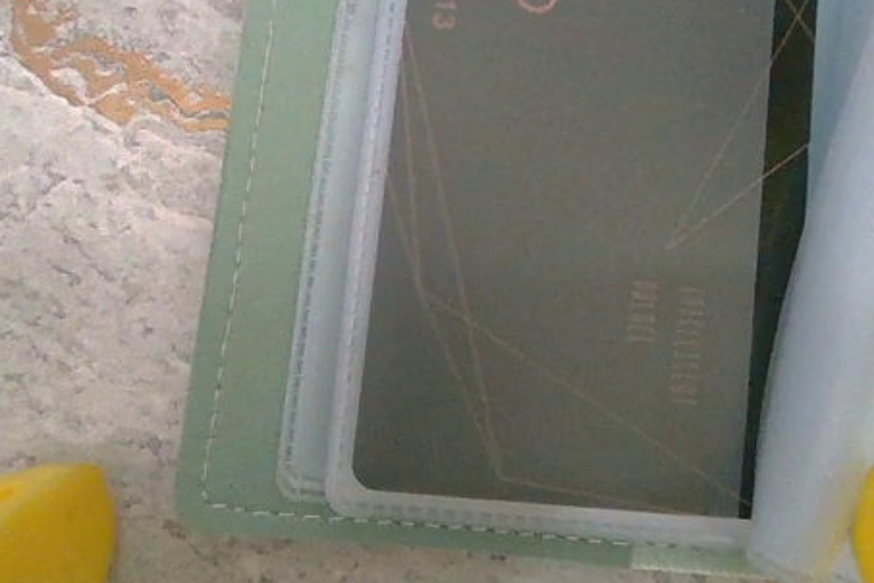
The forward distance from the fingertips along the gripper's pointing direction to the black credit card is 17 millimetres.
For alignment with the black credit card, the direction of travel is right.
